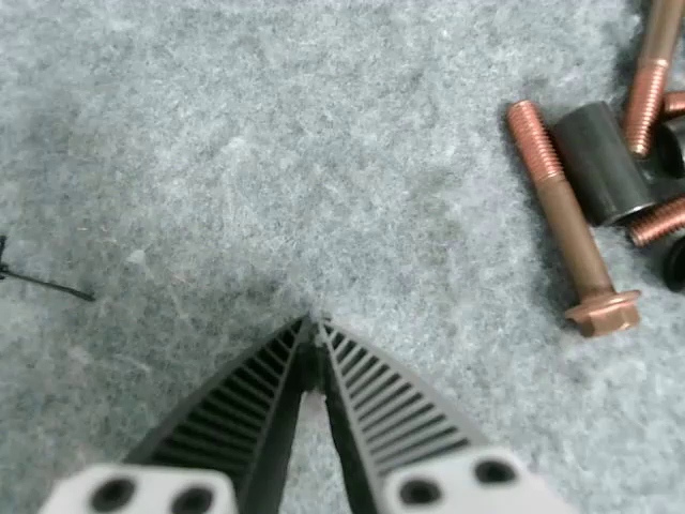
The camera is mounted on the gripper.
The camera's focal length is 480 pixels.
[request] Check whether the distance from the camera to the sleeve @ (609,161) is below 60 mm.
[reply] nope
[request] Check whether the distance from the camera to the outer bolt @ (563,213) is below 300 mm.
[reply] yep
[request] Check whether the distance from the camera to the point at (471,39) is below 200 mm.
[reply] yep
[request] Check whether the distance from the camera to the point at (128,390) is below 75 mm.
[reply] nope
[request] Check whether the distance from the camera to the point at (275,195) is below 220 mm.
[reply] yep
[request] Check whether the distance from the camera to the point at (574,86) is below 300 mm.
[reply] yep
